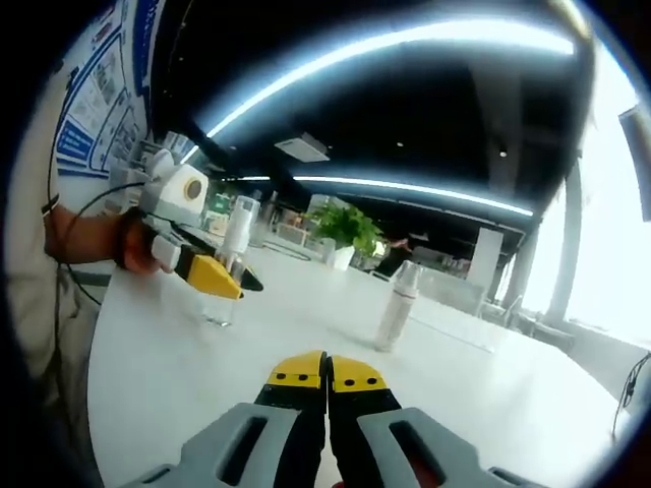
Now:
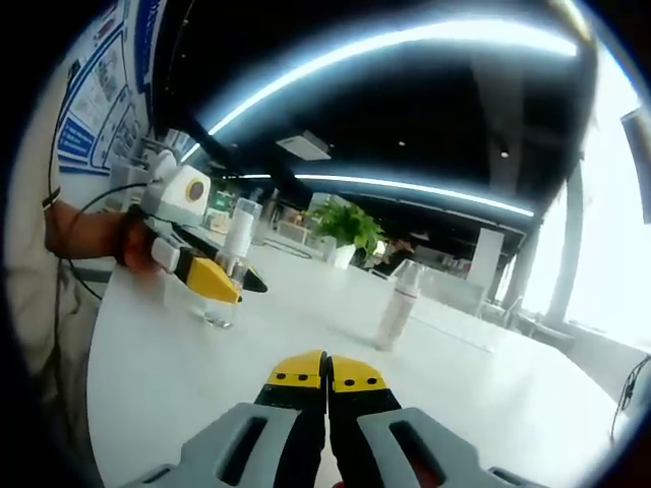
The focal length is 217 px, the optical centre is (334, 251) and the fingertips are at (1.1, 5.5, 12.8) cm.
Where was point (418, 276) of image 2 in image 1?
[416, 276]
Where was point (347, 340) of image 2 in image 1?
[347, 341]
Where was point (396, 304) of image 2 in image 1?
[394, 305]
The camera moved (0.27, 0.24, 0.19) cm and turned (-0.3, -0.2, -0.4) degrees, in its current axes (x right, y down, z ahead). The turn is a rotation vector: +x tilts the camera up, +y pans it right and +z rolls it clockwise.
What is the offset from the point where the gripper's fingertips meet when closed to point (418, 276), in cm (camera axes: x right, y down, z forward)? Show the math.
Match in image 1: (416, 276)
Lens distortion: small
With the camera's turn undone = (416, 276) rotated by (0.3, 0.2, 0.4) degrees = (417, 275)
Disparity in x = 417 − 418 = -1 px, too small to triangulate
Depth by eye ≈ 26.0 cm
Right of the camera ≈ 10.7 cm
Down from the camera ≈ 3.2 cm
From the fingertips = (right, down, depth) − fingertips = (10.7, 3.2, 26.0) − (1.1, 5.5, 12.8) = (9.6, -2.3, 13.2) cm
Between the fingers? no
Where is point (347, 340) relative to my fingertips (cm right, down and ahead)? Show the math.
Match in image 1: (347, 341)
Lens distortion: small
With the camera's turn undone = (347, 341) rotated by (0.3, 0.2, 0.4) degrees = (347, 340)
Disparity in x = 347 − 347 = 0 px, too small to triangulate
Depth by eye ≈ 26.4 cm
Right of the camera ≈ 1.7 cm
Down from the camera ≈ 11.5 cm
From the fingertips = (right, down, depth) − fingertips = (1.7, 11.5, 26.4) − (1.1, 5.5, 12.8) = (0.6, 6.0, 13.6) cm
Between the fingers? no
